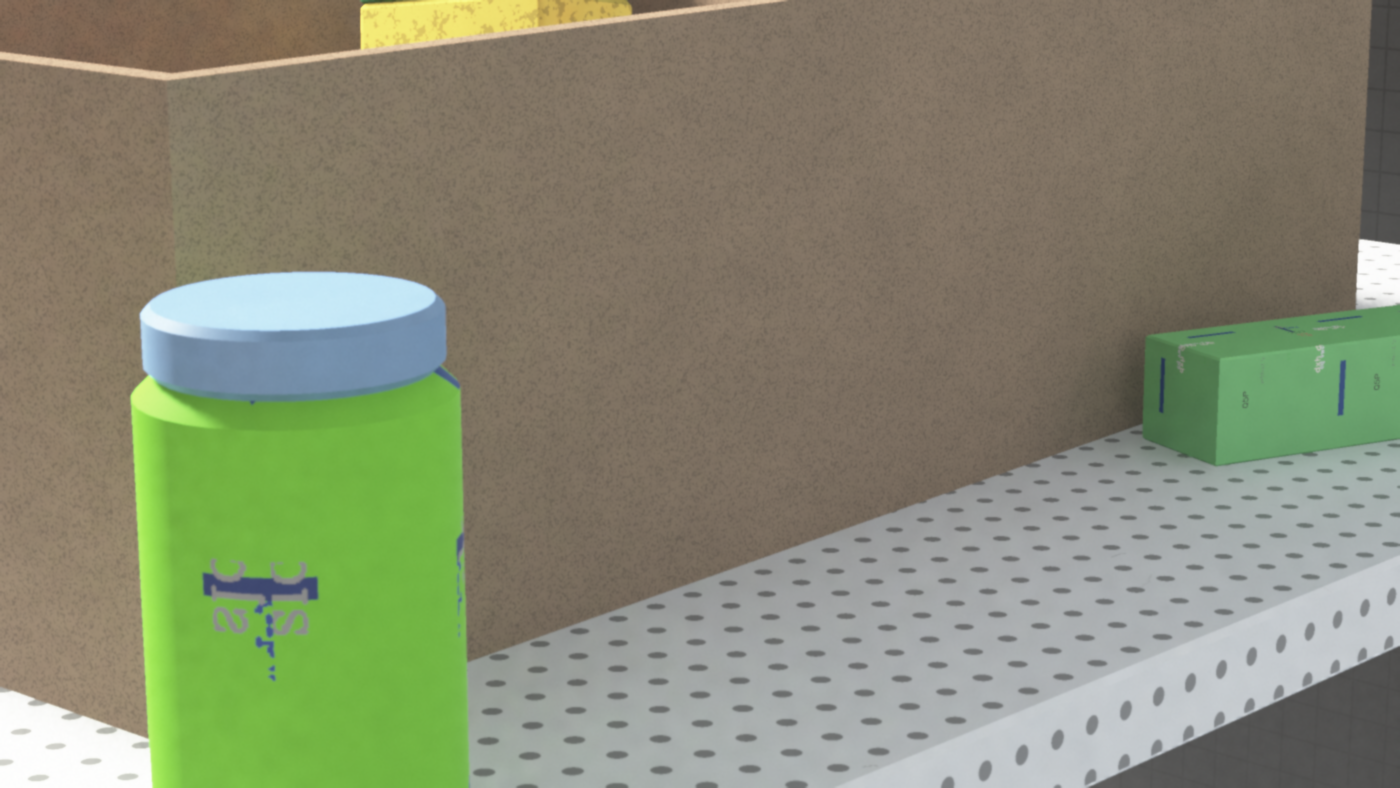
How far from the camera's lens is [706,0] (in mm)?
1341

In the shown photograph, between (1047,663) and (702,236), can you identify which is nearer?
(1047,663)

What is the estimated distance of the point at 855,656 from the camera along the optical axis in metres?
0.794

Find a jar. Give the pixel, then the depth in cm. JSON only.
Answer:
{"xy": [301, 535], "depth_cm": 59.4}

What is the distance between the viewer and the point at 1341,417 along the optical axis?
1008mm

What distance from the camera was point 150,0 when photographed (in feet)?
3.817

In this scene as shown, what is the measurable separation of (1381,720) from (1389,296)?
10.63 inches

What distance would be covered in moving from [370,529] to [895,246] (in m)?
0.349

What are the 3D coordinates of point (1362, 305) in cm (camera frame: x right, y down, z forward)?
(28.7, -3.8, 124.7)

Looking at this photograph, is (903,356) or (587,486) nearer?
(587,486)

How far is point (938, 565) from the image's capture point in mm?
877

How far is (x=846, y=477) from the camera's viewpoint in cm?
91.2

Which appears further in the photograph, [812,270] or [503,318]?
[812,270]

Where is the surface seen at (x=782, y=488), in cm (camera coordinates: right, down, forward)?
(2.5, 2.9, 88.7)

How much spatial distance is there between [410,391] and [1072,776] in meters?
0.252

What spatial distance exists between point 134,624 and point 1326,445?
1.506 feet

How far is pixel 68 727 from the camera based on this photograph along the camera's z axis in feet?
2.434

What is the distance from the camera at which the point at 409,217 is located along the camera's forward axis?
74.8cm
